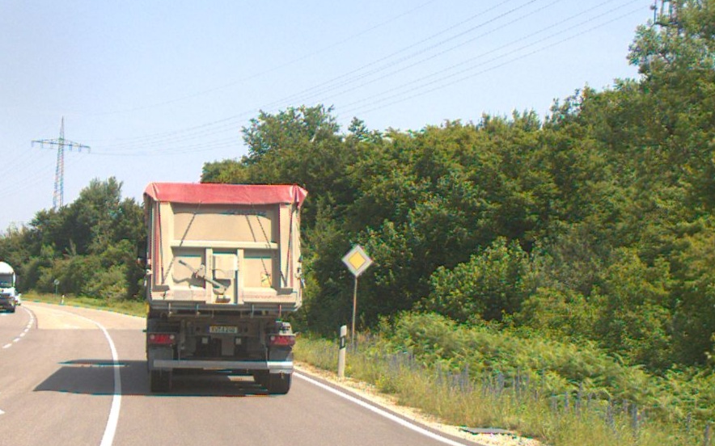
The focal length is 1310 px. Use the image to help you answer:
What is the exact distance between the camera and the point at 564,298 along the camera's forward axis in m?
29.6

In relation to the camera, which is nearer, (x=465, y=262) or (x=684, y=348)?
(x=684, y=348)

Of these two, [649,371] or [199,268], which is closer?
[199,268]

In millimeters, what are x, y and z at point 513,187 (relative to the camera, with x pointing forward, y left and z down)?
(46597, -5432, -1164)

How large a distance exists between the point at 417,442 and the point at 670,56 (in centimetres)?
2567

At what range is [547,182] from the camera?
46963 mm

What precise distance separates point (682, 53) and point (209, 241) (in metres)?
18.7

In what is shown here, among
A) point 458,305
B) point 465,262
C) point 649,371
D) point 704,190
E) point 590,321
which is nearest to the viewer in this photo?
point 649,371

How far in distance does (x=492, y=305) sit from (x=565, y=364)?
17070 mm

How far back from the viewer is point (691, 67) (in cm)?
3559

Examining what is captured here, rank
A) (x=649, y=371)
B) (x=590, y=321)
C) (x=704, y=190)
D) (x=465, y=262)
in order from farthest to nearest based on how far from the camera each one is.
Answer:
(x=465, y=262), (x=704, y=190), (x=590, y=321), (x=649, y=371)

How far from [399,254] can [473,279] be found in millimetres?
10422

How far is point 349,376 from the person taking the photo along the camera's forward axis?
93.1 ft

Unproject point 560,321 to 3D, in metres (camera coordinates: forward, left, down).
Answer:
(31.92, -4.86, 2.28)

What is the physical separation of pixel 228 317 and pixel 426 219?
2801cm

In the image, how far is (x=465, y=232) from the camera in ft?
168

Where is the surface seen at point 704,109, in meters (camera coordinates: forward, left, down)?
(39.35, -10.09, -3.11)

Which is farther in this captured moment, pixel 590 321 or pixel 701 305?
pixel 590 321

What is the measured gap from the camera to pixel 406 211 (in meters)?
53.7

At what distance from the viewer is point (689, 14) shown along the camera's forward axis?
37519 millimetres

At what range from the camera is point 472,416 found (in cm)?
1865

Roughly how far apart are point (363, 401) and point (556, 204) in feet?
87.8

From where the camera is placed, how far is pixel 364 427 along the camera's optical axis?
16.9m
